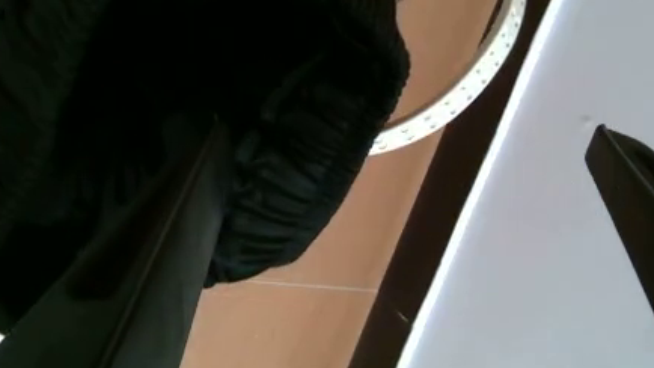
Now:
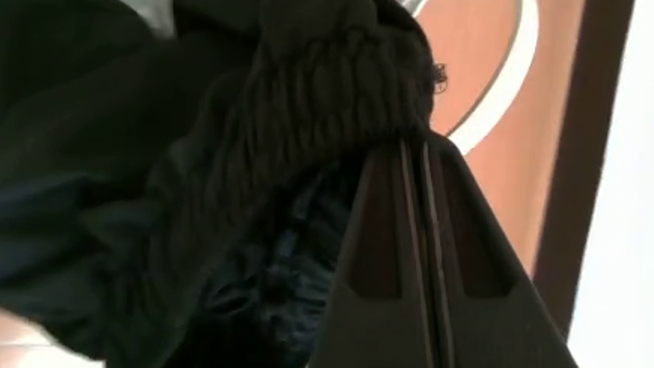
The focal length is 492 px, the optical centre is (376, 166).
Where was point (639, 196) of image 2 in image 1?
[524, 159]
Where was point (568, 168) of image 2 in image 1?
[464, 119]
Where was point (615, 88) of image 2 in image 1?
[524, 51]
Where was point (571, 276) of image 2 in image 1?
[447, 222]
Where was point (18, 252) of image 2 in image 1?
out of view
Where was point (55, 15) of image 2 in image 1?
out of view
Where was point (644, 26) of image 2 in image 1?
out of view
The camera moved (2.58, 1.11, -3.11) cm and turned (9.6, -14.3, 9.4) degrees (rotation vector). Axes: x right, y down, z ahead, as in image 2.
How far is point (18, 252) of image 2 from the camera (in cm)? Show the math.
Match in image 1: out of view, so can't triangulate
Depth by eye: about 20.8 cm
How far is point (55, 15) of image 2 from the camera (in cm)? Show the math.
Match in image 1: out of view, so can't triangulate
Depth by eye: about 29.2 cm
